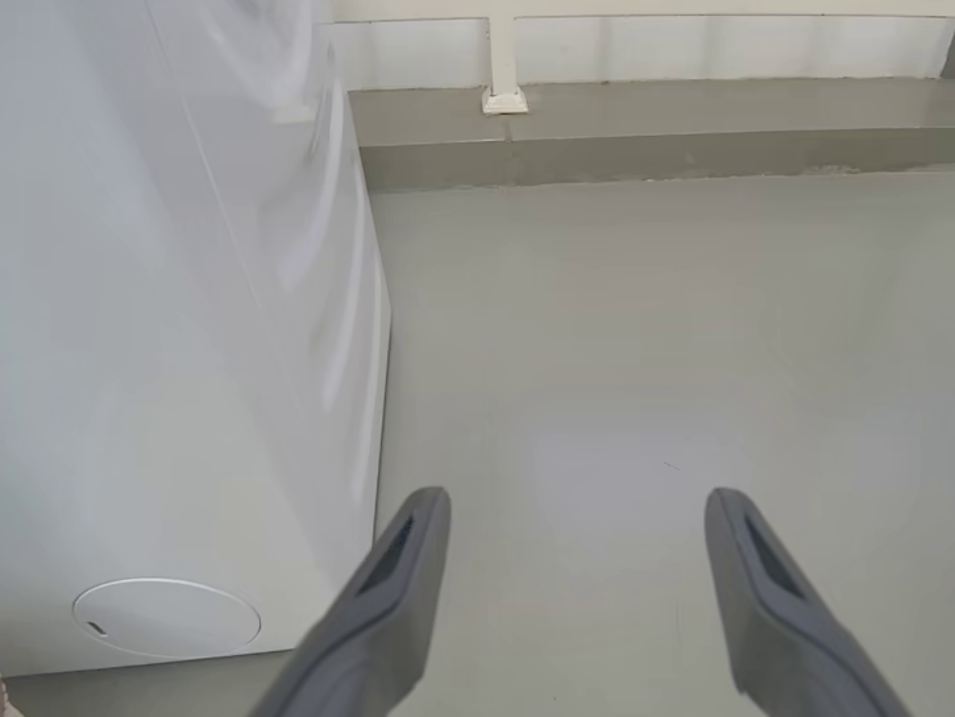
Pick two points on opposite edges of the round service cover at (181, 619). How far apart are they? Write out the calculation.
Physical span ~ 10.5 cm
Opposite edges: (74, 619), (261, 619)
Span in the image = 261 - 74 = 187 px
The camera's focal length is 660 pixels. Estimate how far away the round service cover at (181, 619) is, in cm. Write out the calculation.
Distance = focal length * physical span / span in the image = 660 * 10.5 / 187 = 37.1 cm
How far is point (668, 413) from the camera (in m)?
0.629
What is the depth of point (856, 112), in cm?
103.0
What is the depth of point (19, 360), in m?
0.247
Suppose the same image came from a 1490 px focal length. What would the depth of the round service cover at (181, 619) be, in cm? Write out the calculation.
Distance = focal length * physical span / span in the image = 1490 * 10.5 / 187 = 83.7 cm
